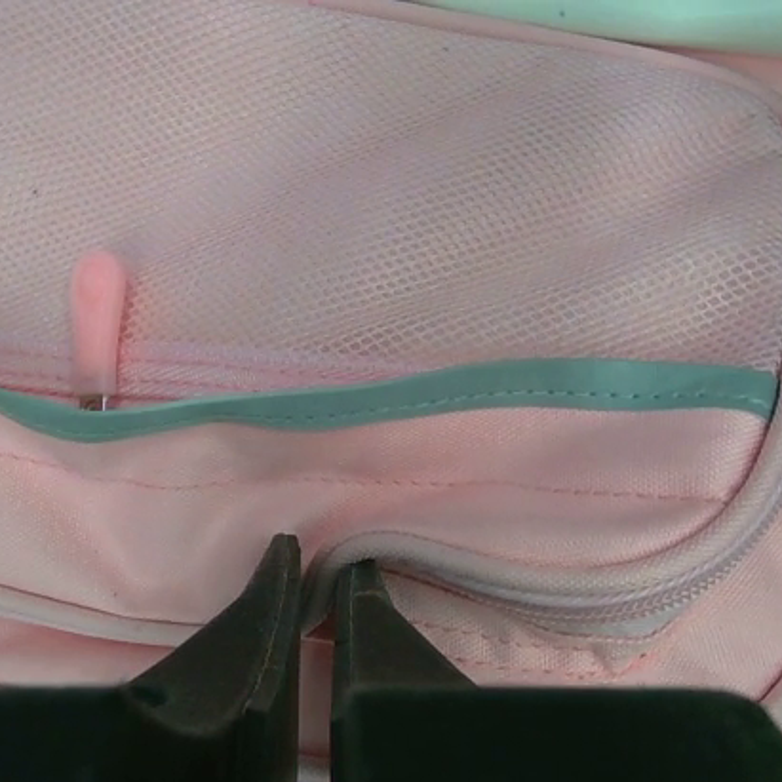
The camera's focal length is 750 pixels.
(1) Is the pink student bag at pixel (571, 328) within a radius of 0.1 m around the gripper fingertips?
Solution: Yes
